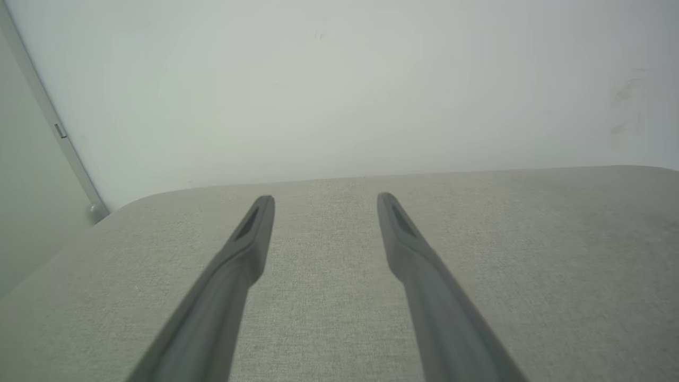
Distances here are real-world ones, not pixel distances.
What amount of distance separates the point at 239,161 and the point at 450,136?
1.770ft

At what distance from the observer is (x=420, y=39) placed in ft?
1.80

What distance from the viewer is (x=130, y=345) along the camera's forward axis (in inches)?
8.34

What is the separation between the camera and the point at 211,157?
2.200 ft

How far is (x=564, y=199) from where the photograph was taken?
368 mm

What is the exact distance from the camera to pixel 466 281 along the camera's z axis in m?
0.25

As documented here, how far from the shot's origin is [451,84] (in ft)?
1.93

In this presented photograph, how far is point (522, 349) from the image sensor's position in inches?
7.64

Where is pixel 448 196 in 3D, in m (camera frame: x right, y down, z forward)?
(0.165, 0.021, 0.396)

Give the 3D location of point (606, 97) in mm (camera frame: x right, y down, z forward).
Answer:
(646, -206, 601)

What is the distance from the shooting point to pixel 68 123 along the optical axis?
0.63 m

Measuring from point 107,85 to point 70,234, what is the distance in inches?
15.83

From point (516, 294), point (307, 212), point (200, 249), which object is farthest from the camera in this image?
point (307, 212)

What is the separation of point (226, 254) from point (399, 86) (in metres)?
0.59

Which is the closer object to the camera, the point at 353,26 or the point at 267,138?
the point at 353,26

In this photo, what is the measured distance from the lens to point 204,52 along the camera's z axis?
0.56 m

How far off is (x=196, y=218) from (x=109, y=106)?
1.581 feet

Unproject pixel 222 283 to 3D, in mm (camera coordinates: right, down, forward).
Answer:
(-32, 27, 70)

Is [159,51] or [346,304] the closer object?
[346,304]

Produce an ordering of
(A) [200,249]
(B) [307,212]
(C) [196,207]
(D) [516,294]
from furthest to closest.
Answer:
(C) [196,207] → (B) [307,212] → (A) [200,249] → (D) [516,294]

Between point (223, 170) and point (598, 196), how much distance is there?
30.19 inches

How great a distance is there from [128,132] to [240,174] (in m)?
0.30

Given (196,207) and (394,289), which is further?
(196,207)
